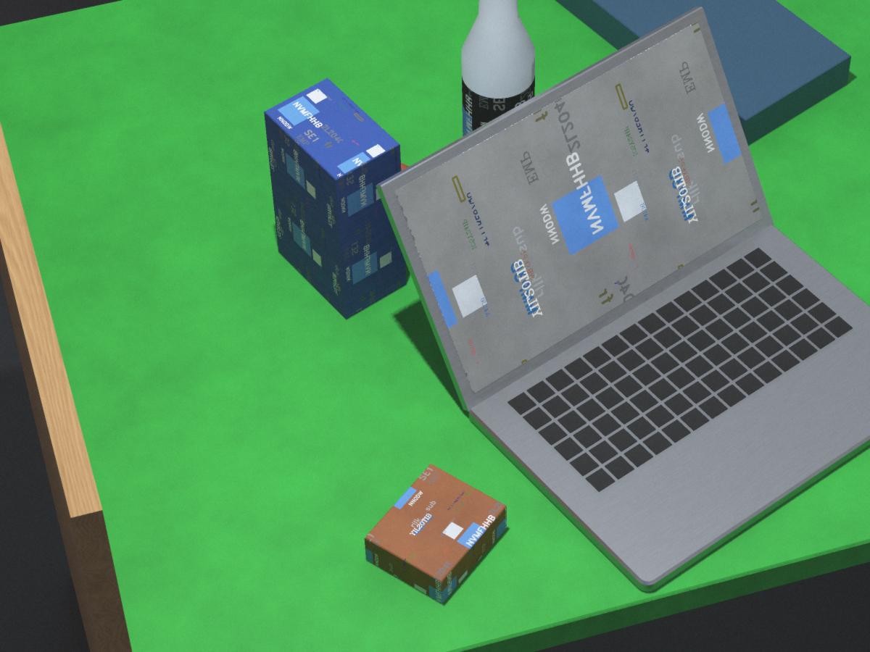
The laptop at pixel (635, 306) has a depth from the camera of 1.96m.
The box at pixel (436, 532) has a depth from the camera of 1.80m.
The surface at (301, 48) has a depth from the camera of 2.19m.
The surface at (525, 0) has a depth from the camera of 2.22m.
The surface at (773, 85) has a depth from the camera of 2.09m.
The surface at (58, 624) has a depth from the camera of 2.81m.
